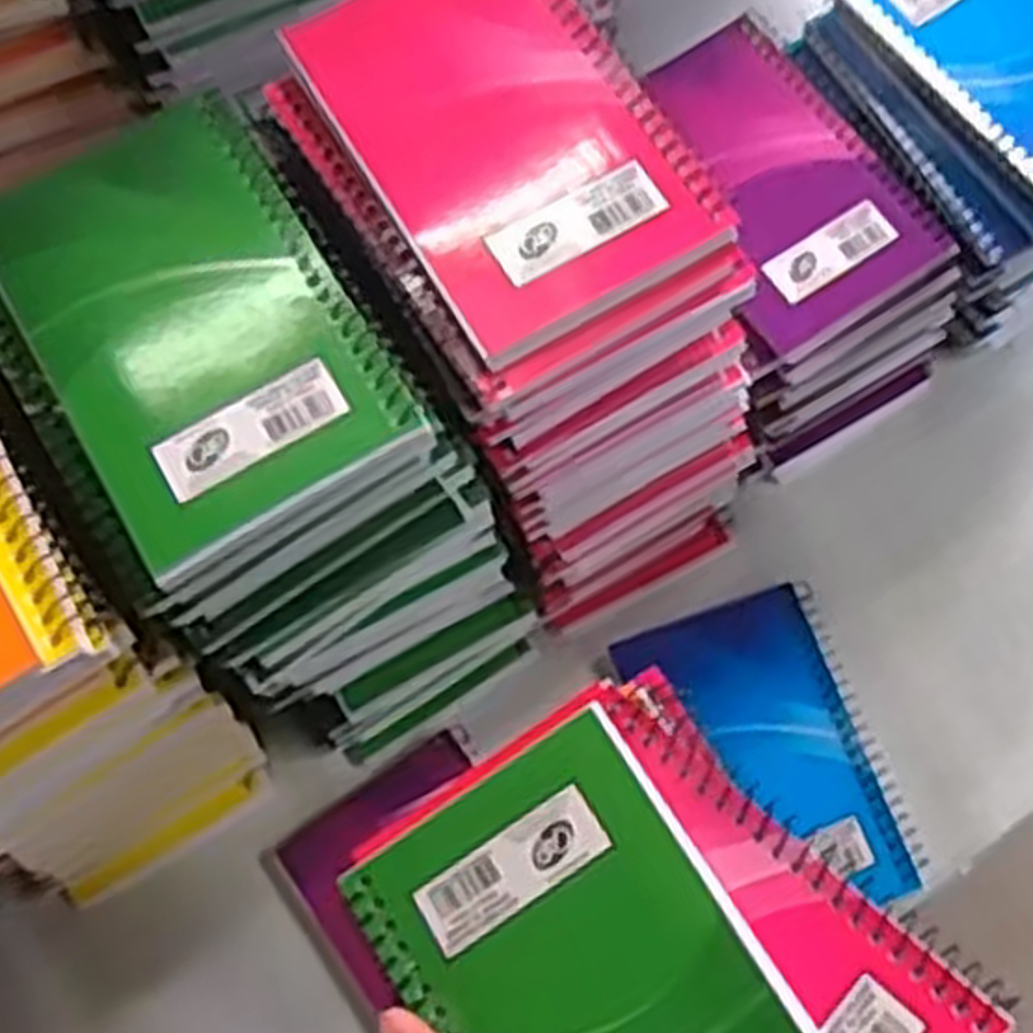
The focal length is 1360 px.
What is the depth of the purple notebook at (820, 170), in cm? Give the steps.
Opposite edges: (686, 50), (866, 317)
True span ≈ 12.2 cm
Span in pixels = √((866 − 686)² + (317 − 50)²) = 322 px
Distance = focal length × true span ÷ span in pixels = 1360 × 12.2 ÷ 322 = 51.5 cm
